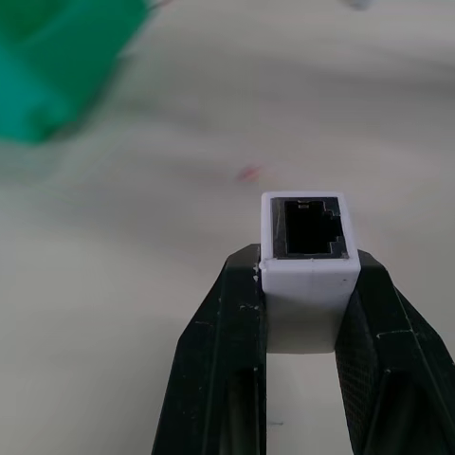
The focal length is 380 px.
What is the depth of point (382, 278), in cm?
7.2
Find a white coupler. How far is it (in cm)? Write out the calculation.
Position in the image: (305, 282)
Edges: (260, 272), (359, 272)
Apparent size = 359 − 260 = 99 px
Real size ≈ 1.8 cm
Distance = focal length × real size / apparent size = 380 × 1.8 / 99 = 6.9 cm
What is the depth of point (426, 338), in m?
0.063
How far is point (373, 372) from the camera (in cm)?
6.1
